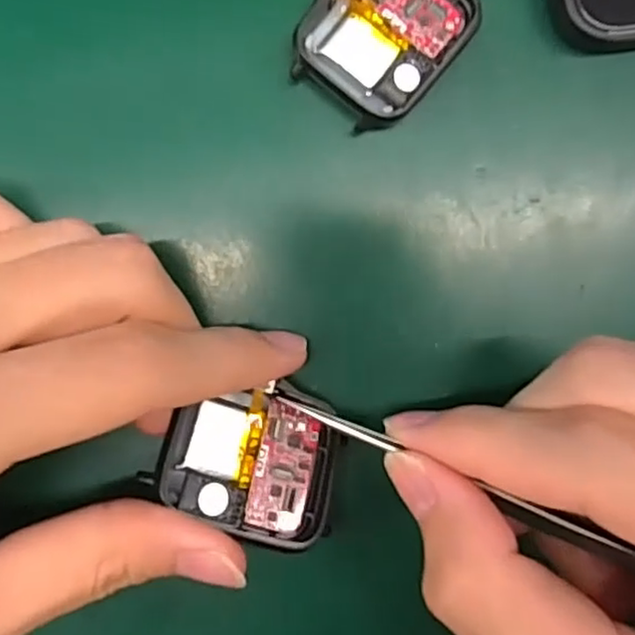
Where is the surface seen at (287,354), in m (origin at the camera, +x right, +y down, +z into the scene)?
(-0.008, 0.009, 0.165)

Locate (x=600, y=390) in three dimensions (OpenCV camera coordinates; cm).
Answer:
(5.5, 1.4, 13.5)

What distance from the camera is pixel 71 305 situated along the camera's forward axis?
0.440 feet

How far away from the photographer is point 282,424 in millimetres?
171

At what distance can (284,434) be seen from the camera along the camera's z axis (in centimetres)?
17.0

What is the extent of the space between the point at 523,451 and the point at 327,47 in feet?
0.36

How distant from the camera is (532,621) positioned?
0.440ft

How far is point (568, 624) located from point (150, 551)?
84 mm

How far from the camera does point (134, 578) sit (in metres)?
0.15

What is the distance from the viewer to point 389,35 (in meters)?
0.17

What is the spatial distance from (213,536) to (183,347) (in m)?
0.04

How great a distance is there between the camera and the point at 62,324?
134mm

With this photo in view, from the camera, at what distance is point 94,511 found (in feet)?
0.48

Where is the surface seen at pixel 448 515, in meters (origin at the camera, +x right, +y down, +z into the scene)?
(0.027, 0.041, 0.144)

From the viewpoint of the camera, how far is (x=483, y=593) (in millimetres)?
136

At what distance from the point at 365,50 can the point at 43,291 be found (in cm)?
10.2
